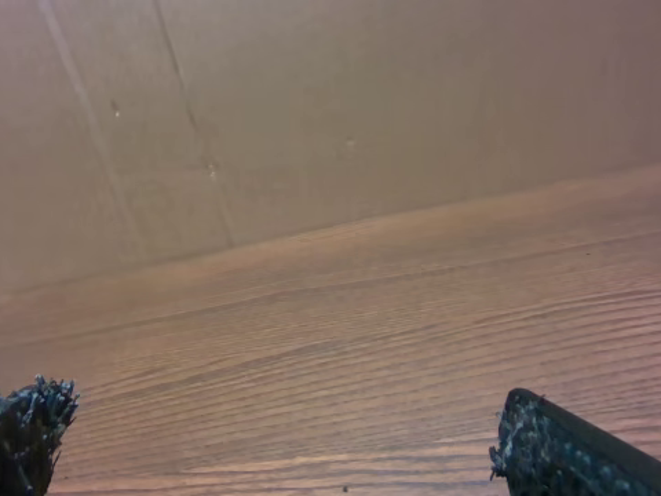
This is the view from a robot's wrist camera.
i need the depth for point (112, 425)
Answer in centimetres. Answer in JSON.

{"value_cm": 37}

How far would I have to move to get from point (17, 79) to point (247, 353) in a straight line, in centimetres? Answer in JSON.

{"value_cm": 49}

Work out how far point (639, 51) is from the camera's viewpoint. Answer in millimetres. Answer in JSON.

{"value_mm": 554}

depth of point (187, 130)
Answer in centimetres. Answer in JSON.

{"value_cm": 58}

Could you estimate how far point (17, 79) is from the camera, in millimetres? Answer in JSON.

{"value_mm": 550}

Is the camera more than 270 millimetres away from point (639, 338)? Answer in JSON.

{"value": true}

